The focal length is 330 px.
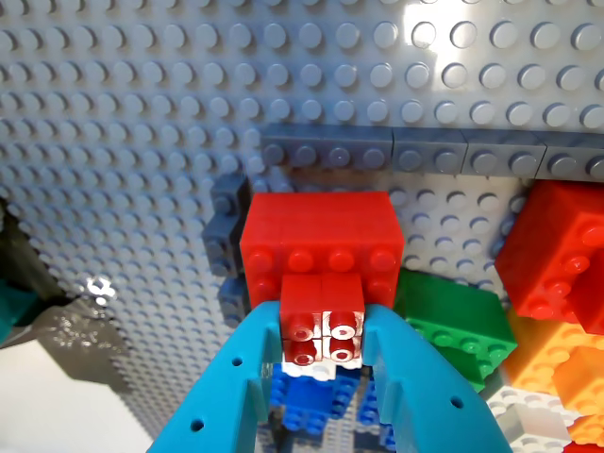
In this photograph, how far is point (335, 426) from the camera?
0.575 ft

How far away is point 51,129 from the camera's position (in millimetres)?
93

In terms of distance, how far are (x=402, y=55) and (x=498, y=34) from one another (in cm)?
1.8

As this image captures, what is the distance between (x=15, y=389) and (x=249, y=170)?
0.267 metres

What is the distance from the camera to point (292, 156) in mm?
77

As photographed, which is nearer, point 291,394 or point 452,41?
point 452,41

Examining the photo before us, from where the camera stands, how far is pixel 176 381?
0.178m

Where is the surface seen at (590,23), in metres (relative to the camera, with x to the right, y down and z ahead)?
(0.054, -0.039, 0.062)

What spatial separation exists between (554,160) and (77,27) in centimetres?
11.0

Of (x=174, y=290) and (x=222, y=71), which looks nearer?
(x=222, y=71)

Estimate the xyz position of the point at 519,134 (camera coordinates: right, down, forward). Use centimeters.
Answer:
(4.7, -2.0, 7.3)

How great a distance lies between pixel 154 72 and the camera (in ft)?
0.259

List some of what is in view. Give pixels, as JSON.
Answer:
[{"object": "larger red brick", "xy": [320, 247]}, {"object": "small red Lego brick", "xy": [327, 322]}]

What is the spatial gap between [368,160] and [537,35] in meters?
0.039

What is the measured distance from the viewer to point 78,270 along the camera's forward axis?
13.3 centimetres

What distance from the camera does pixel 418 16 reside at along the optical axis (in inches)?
2.59

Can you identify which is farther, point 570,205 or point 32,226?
point 32,226

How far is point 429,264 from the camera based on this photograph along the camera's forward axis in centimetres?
10.2
